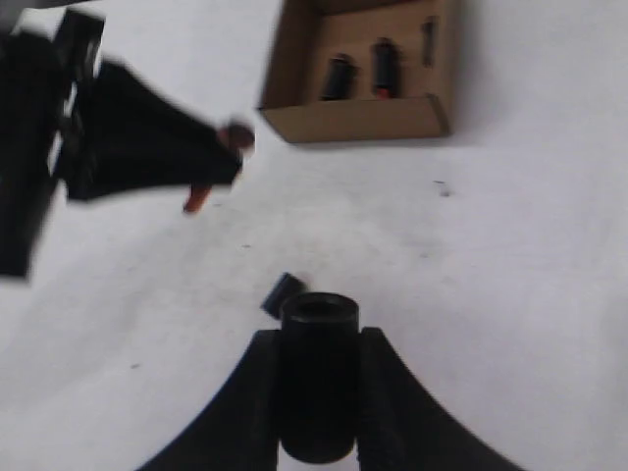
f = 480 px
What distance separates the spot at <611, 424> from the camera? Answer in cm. 24.2 cm
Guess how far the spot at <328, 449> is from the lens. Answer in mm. 103 mm
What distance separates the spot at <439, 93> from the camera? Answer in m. 0.352 m
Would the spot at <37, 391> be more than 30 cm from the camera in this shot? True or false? true
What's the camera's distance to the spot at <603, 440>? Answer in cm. 24.1 cm
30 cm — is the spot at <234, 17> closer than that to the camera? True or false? false
